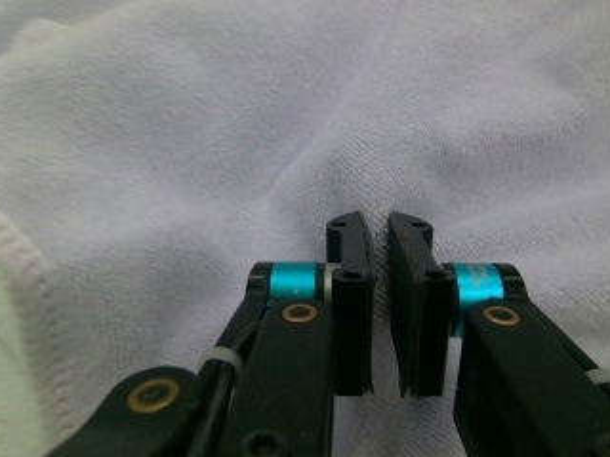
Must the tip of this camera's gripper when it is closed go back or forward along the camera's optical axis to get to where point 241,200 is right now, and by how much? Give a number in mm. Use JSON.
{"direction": "forward", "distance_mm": 21}

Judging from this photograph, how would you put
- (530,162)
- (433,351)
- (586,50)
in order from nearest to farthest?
(433,351)
(530,162)
(586,50)

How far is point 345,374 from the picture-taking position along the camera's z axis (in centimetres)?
8.2

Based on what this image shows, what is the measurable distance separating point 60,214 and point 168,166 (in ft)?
0.117

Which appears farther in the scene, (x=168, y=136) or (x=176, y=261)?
(x=168, y=136)

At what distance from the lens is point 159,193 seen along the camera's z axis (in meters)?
0.124

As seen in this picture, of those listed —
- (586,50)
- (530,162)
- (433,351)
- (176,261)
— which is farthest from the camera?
(586,50)

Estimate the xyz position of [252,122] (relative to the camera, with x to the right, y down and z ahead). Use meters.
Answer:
(-0.018, -0.036, 0.143)

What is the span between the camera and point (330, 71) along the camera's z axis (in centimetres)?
15.4

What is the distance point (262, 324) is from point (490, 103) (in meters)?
0.115

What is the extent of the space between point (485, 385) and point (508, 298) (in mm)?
21

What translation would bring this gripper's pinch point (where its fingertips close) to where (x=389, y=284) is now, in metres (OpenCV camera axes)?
(0.002, 0.006, -0.014)

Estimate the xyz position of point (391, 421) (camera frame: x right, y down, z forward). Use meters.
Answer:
(0.019, 0.042, 0.088)

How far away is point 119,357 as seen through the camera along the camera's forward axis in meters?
0.097

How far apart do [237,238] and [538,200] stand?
9.2cm

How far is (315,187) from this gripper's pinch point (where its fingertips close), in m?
0.027

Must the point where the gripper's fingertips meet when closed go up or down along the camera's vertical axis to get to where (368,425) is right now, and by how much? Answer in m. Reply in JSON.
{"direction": "down", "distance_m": 0.035}

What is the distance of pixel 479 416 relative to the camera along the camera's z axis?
0.224 ft

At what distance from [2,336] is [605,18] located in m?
0.239

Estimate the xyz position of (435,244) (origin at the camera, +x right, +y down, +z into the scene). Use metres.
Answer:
(0.036, 0.005, 0.113)

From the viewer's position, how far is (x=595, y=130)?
0.140 meters

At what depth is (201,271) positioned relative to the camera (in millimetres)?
110

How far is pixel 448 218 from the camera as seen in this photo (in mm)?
119

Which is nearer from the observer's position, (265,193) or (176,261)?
(176,261)

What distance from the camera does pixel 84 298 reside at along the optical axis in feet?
0.313

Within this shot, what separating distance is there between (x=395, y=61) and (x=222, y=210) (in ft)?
0.274
